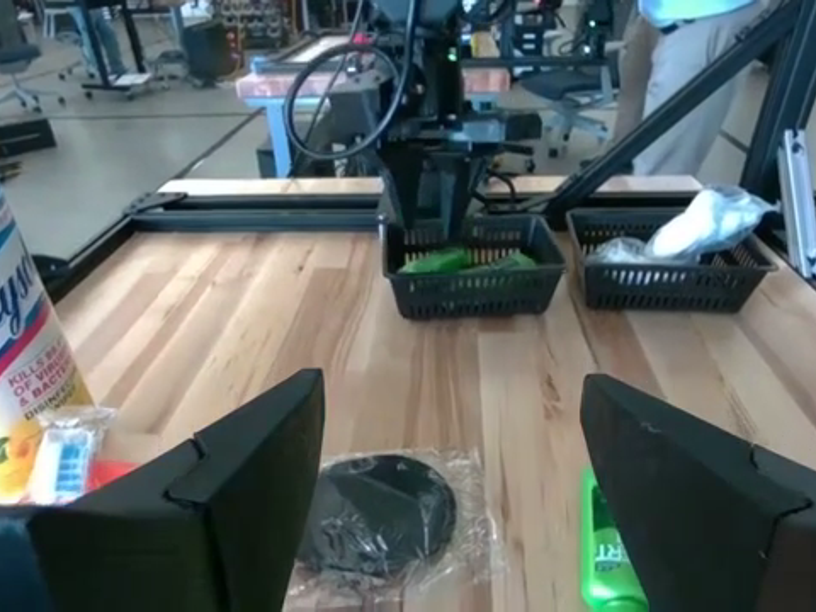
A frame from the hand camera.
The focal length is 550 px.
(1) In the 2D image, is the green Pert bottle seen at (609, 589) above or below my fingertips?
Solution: Below
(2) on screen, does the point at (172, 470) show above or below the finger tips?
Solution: Below
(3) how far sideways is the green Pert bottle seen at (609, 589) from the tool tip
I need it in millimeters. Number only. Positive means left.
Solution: -85
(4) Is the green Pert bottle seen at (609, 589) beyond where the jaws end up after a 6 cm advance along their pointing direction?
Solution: Yes
